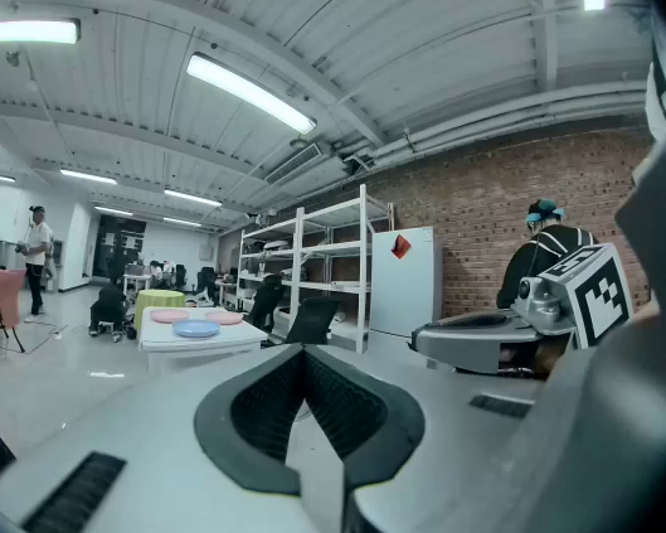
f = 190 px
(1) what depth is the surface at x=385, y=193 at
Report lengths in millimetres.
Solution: roughly 2343 millimetres
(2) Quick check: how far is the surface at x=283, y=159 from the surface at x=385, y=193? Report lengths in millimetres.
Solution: roughly 1678 millimetres
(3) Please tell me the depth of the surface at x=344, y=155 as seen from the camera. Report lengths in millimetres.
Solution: roughly 2273 millimetres
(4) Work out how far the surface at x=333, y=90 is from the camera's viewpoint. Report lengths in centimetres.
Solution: roughly 134.5 centimetres
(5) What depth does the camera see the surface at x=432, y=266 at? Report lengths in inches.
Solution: roughly 55.0 inches
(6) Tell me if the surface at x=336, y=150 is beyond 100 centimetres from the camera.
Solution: yep
